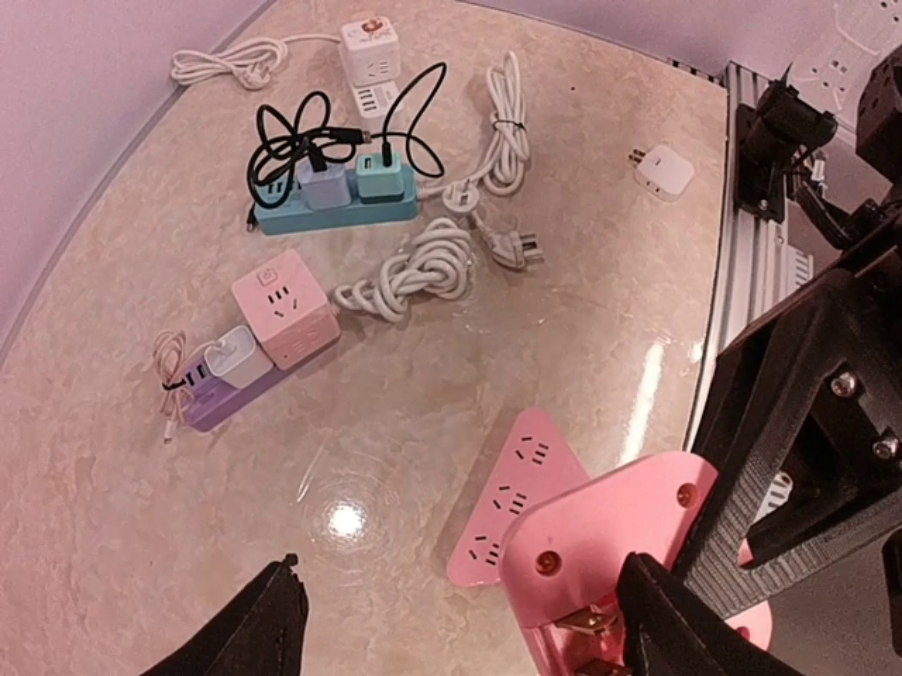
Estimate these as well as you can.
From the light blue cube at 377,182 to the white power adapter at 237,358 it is 19.4 cm.
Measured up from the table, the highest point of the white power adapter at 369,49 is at 9.3 cm.
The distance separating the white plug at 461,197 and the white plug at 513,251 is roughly 6.8 cm.
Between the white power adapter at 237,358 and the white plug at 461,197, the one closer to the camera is the white power adapter.
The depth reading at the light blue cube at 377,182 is 42.3 cm.
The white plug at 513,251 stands 3.1 cm high.
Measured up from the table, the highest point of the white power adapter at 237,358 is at 8.8 cm.
